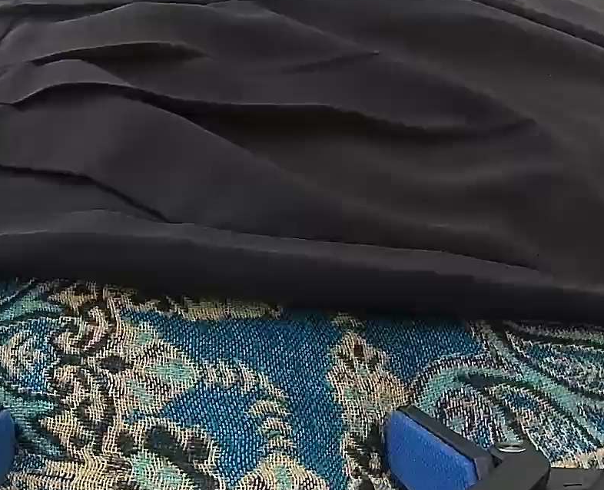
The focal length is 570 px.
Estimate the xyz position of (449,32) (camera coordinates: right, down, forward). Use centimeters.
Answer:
(8.5, -11.7, 29.9)

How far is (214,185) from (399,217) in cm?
6.4

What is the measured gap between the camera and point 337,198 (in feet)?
0.651

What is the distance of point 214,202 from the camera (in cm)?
19.1

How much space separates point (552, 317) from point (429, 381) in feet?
0.175

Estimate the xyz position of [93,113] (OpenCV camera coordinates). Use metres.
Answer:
(-0.082, -0.054, 0.216)

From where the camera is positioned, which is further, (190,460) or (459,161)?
(459,161)

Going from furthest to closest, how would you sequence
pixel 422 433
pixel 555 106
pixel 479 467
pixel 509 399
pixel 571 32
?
pixel 571 32, pixel 555 106, pixel 509 399, pixel 422 433, pixel 479 467

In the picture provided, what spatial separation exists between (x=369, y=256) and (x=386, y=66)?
0.404 feet

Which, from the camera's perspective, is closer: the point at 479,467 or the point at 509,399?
the point at 479,467

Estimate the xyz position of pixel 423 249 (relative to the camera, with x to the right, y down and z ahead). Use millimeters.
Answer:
(40, 1, 188)

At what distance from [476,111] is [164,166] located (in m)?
0.142

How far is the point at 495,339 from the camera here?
0.571 feet

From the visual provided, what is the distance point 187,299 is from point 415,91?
0.148 m

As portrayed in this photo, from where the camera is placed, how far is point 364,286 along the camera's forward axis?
0.173 m

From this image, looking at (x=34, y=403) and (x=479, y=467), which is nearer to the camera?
(x=479, y=467)

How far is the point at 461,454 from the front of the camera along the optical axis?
0.357 ft

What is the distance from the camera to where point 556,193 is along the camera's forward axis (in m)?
0.217

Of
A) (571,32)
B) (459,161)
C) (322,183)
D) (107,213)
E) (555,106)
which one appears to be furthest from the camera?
(571,32)

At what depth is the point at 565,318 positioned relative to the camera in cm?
18.2

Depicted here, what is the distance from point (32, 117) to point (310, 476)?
18.0 centimetres

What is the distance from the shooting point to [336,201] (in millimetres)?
197

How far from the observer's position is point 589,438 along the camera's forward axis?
0.151 meters
